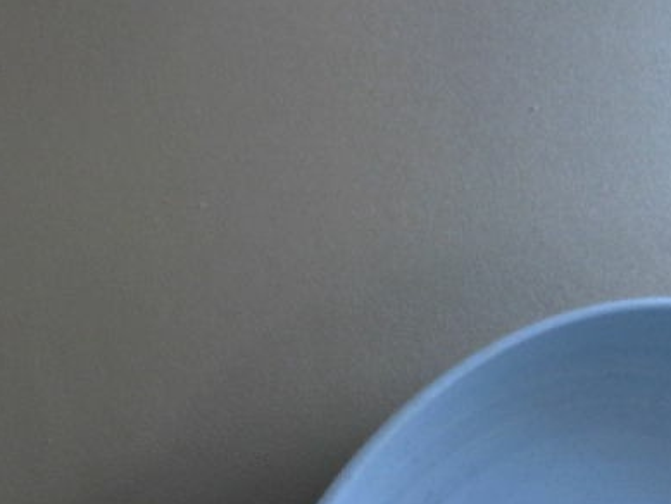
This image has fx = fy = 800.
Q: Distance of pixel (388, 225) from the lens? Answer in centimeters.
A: Somewhere near 19 cm.
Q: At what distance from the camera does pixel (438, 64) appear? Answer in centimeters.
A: Roughly 21 cm.
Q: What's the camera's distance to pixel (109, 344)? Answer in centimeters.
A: I'd say 16 cm.
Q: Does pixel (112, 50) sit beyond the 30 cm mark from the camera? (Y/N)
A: N.
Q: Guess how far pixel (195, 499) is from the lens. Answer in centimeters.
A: 16 cm, roughly.
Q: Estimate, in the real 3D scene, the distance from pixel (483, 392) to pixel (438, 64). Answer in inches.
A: ~3 in
